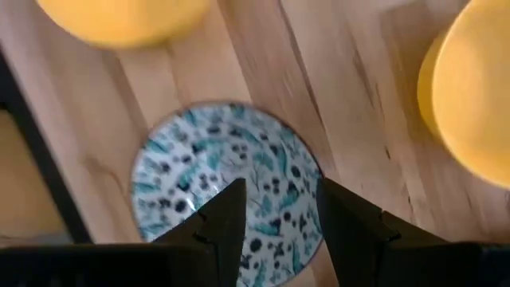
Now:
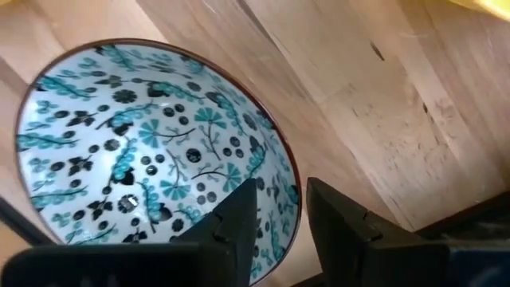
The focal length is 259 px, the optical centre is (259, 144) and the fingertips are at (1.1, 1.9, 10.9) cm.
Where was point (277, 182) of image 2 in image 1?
[306, 217]
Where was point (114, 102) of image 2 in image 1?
[204, 131]
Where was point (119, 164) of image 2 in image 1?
[185, 175]
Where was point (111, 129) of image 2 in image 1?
[192, 148]
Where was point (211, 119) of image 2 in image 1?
[264, 161]
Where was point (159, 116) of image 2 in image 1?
[227, 149]
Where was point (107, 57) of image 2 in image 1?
[234, 112]
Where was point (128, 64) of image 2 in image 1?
[239, 117]
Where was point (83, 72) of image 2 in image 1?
[210, 115]
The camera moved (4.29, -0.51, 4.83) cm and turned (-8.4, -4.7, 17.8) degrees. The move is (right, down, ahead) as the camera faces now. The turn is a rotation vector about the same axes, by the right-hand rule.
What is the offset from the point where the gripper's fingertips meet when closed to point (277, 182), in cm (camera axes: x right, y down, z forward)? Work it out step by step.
Match in image 1: (306, 217)
Lens distortion: small
Without the rotation = (306, 217) rotated by (8.4, 4.7, -17.8) degrees = (341, 158)
Disparity in x = 341 - 277 = 64 px
Pixels from centre = 341 - 259 = 82 px
Depth = (focal length × move right - pixels from centre × move ahead) / disparity = (259 × 4.29 - 82 × 4.83) / 64 = (1111.11 - 396.06) / 64 = 715.05 / 64 = 11.2 cm
Right of the camera = (x - centre x) × depth / focal length = (277 - 259) × 11.2 / 259 = 0.8 cm
Down from the camera = (y - centre y) × depth / focal length = (182 - 144) × 11.2 / 259 = 1.6 cm
From the fingertips = (right, down, depth) - fingertips = (0.8, 1.6, 11.2) - (1.1, 1.9, 10.9) = (-0.3, -0.3, 0.3) cm
Is that point where the fingertips would close? yes
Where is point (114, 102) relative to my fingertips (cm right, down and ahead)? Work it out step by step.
Match in image 1: (204, 131)
Lens distortion: small
Without the rotation = (204, 131) rotated by (8.4, 4.7, -17.8) degrees = (218, 108)
Disparity in x = 218 - 114 = 104 px
Pixels from centre = 218 - 259 = -41 px
Depth = (focal length × move right - pixels from centre × move ahead) / disparity = (259 × 4.29 - (-41) × 4.83) / 104 = (1111.11 - (-198.03)) / 104 = 1309.14 / 104 = 12.6 cm
Right of the camera = (x - centre x) × depth / focal length = (114 - 259) × 12.6 / 259 = -7.1 cm
Down from the camera = (y - centre y) × depth / focal length = (102 - 144) × 12.6 / 259 = -2.0 cm
From the fingertips = (right, down, depth) - fingertips = (-7.1, -2.0, 12.6) - (1.1, 1.9, 10.9) = (-8.2, -3.9, 1.7) cm
Is that point where the fingertips would close? no
